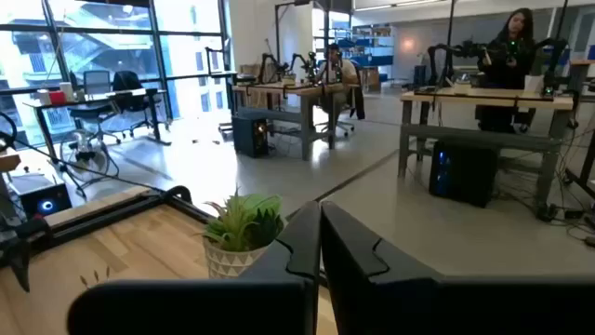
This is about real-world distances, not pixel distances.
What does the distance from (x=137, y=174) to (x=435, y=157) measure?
3.02 meters

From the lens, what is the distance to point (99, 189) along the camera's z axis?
290.9 cm

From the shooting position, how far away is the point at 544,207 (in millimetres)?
2396

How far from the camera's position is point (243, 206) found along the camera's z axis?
17.60 inches

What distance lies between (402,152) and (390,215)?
2.816 ft

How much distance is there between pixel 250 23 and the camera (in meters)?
4.83

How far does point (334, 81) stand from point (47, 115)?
3.49 m

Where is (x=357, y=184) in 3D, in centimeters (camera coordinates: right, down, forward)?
(60.0, 19.5, 296.1)

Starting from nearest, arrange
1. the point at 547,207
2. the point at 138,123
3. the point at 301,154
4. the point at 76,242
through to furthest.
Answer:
1. the point at 76,242
2. the point at 547,207
3. the point at 301,154
4. the point at 138,123

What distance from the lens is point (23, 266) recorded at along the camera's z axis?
1.537 feet

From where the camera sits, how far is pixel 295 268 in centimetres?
6.2

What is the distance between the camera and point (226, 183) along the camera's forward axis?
3003mm

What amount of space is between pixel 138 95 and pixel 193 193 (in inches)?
85.37

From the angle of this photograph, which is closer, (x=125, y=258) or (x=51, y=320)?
(x=51, y=320)

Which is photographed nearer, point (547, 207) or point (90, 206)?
point (90, 206)

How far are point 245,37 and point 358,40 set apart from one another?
186.8 centimetres

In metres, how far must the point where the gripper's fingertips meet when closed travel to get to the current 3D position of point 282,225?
0.35

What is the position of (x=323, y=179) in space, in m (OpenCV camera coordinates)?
(0.284, 0.146, 3.085)

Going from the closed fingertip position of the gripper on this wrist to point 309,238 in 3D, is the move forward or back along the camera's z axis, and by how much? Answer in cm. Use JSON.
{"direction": "back", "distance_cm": 3.4}

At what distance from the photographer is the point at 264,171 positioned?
3.31 meters

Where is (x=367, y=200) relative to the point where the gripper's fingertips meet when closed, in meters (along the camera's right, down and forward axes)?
(0.614, 0.293, 2.528)

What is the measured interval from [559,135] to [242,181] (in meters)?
2.73

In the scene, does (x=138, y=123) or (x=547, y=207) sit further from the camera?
(x=138, y=123)

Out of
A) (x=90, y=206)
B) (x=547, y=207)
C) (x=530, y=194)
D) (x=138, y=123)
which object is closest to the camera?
(x=90, y=206)

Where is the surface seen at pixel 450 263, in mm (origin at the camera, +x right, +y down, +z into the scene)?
(953, 611, 1852)

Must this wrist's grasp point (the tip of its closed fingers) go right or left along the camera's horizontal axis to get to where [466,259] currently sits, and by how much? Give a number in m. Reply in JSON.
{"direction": "right", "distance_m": 1.061}

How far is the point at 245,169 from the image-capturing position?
337.1 centimetres
